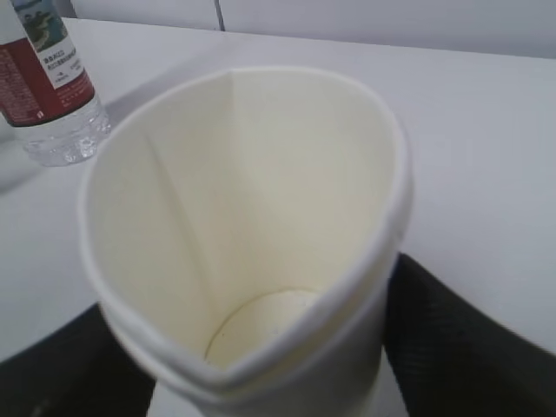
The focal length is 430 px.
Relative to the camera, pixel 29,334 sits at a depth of 20.4 cm.
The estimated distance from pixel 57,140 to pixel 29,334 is 15.4 cm.
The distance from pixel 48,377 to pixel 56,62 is 26.9 cm.
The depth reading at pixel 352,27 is 42.2 cm.
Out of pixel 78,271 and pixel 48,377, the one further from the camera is pixel 78,271.
